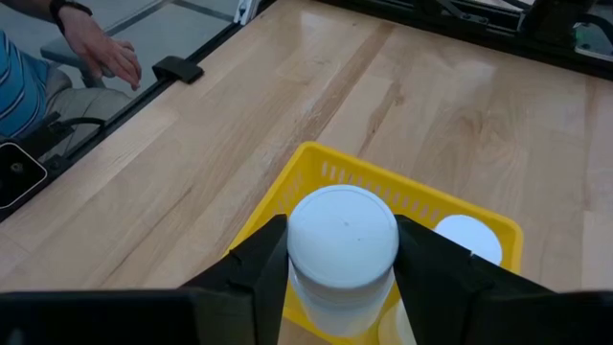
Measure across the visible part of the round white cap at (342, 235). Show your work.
Actual size ≈ 3.5 cm
Endpoints: (342, 185), (342, 287)
Apparent size = 287 − 185 = 102 px
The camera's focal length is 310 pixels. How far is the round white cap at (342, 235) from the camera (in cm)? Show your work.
Depth = focal length × actual size ÷ apparent size = 310 × 3.5 ÷ 102 = 10.6 cm
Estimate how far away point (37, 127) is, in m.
0.26
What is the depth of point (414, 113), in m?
0.33
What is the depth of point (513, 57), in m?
0.39
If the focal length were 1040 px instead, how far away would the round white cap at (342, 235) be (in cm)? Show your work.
Depth = focal length × actual size ÷ apparent size = 1040 × 3.5 ÷ 102 = 35.7 cm
